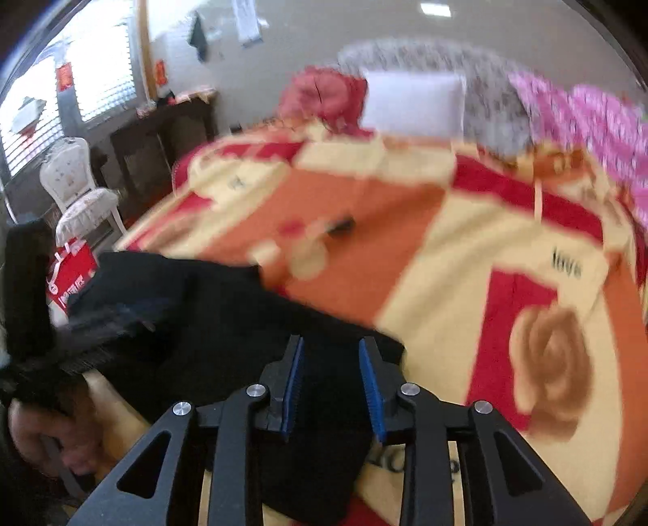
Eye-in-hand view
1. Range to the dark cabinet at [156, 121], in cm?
The depth is 113.8 centimeters.
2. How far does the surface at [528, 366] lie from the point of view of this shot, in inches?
The surface at [528, 366] sits about 5.3 inches away.
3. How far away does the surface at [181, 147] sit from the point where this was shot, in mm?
Around 1729 millimeters.
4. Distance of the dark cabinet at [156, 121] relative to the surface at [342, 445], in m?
Roughly 1.945 meters in a straight line.
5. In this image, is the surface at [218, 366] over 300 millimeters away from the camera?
no
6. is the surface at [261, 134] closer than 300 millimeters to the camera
no
